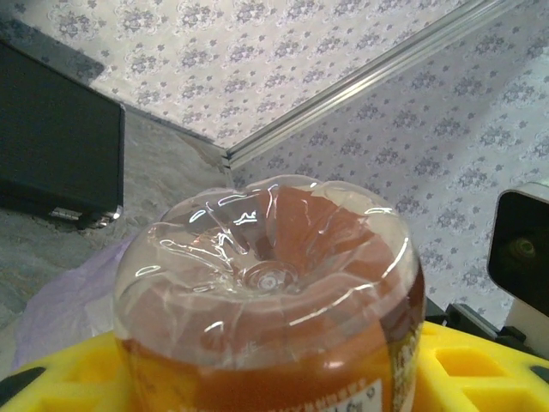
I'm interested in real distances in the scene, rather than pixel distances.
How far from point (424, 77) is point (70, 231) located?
0.715 m

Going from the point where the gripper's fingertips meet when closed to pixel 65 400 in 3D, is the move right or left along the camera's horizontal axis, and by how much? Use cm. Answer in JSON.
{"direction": "left", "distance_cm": 3.8}

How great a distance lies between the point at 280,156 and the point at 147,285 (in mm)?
820

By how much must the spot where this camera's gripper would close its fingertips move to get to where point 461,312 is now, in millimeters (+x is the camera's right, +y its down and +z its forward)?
(84, 15, 63)

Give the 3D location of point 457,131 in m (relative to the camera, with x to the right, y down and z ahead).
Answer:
(0.355, -0.148, 0.662)

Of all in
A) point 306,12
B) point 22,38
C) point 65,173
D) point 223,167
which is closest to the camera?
point 65,173

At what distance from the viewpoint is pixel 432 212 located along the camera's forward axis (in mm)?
666

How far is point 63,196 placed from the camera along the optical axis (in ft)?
1.322

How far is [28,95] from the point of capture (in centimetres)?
41.5

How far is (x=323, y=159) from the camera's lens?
0.808 m

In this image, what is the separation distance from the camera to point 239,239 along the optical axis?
0.085 meters

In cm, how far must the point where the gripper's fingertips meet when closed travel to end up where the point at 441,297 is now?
63.8

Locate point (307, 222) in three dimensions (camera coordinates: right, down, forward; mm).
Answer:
(7, 4, 84)

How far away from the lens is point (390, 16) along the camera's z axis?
0.638 m

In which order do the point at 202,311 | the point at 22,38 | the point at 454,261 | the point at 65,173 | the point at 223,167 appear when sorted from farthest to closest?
the point at 223,167 > the point at 454,261 > the point at 22,38 > the point at 65,173 > the point at 202,311

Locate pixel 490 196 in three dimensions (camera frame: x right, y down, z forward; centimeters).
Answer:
(39.1, -1.8, 61.7)

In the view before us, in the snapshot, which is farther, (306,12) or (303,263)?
(306,12)

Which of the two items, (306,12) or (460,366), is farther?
(306,12)

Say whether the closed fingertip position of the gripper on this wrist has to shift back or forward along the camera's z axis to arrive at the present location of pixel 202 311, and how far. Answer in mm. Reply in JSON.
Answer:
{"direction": "back", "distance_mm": 32}

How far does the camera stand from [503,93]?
0.630 metres

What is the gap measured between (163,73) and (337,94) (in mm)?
391

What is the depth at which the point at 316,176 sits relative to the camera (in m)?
0.811

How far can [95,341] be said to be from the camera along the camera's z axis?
0.241 feet

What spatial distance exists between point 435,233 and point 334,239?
65.0cm

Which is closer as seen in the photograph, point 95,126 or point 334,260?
point 334,260

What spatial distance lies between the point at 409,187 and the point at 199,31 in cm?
49.4

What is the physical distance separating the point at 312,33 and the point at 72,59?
41.1 cm
